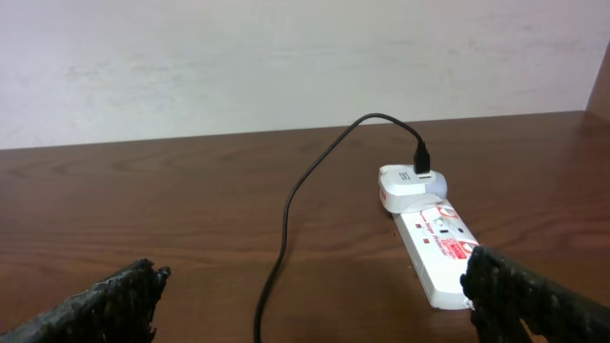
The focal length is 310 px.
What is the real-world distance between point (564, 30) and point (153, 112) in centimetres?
76.9

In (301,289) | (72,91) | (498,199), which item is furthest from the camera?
(72,91)

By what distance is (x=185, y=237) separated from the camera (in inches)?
14.64

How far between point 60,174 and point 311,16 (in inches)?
20.29

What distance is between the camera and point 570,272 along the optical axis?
292mm

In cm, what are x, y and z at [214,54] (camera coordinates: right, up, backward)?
(-15.8, 20.9, -55.7)

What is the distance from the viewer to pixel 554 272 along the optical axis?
0.292m

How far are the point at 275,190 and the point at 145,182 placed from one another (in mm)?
218

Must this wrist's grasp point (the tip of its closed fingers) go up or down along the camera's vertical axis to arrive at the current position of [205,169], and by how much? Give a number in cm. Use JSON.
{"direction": "up", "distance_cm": 3.6}

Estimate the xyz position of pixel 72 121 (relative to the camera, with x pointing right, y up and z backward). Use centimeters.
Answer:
(-46.2, 9.8, -61.7)

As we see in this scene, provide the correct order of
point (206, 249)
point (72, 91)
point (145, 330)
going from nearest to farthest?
point (145, 330)
point (206, 249)
point (72, 91)

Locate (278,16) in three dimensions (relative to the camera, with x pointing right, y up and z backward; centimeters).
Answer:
(-4.0, 26.2, -52.6)

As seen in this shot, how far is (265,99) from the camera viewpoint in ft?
1.967

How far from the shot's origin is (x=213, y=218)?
1.315 ft

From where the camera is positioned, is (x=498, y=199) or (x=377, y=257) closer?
(x=377, y=257)

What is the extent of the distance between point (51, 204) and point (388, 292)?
48.8 centimetres

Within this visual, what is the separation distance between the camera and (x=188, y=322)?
0.275 meters

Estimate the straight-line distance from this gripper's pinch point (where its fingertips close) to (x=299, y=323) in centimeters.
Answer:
19.7

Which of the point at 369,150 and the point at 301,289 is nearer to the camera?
the point at 301,289

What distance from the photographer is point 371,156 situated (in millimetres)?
511

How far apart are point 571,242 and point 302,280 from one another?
11.28 inches

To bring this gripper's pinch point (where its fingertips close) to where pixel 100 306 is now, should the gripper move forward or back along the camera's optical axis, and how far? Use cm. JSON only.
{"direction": "back", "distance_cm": 2.4}

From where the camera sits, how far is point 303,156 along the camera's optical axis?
1.738ft

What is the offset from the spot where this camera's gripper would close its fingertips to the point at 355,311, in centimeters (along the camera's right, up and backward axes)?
(4.7, -8.9, -17.7)

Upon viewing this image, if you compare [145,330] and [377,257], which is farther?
[377,257]

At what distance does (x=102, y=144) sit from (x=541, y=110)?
0.899 m

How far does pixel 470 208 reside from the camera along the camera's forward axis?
38.4cm
